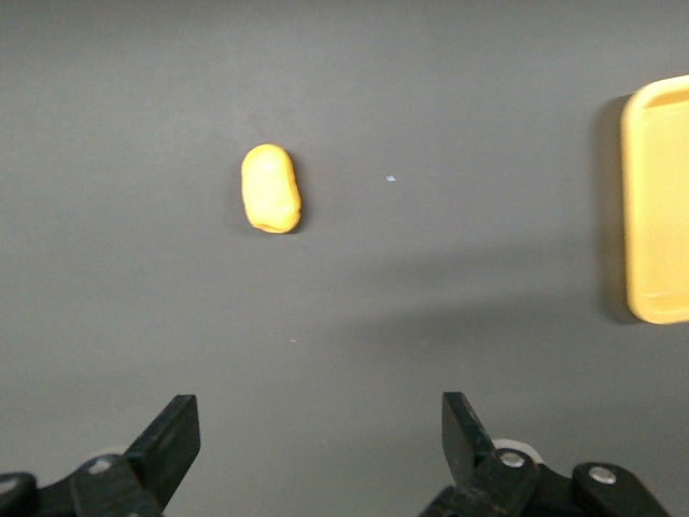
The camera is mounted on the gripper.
Distance of the spot at pixel 389,360 from camera < 40 in? True or false? -> true
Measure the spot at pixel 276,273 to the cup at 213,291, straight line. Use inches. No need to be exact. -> The camera can't see the cup from here.
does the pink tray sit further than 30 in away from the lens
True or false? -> I can't spot any pink tray.
Guess how far the spot at pixel 389,478 is from the lens. Use inches. No need to be exact. -> Its depth is about 21 in.
Locate the potato with one point. -> 271,189
